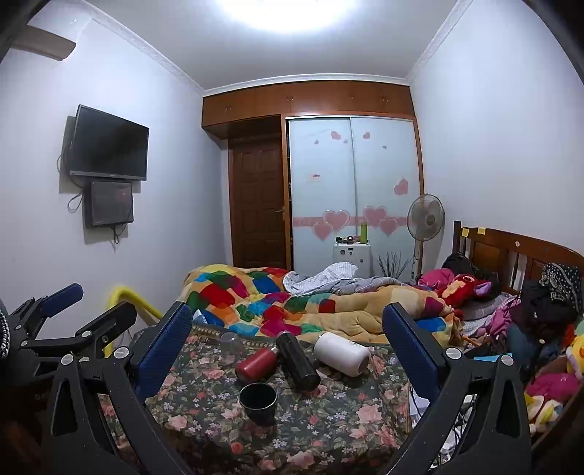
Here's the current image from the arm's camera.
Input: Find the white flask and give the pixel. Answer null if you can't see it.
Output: column 342, row 352
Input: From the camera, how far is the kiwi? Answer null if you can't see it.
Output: null
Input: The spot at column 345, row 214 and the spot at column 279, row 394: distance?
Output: 210.6 centimeters
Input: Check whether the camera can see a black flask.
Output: yes
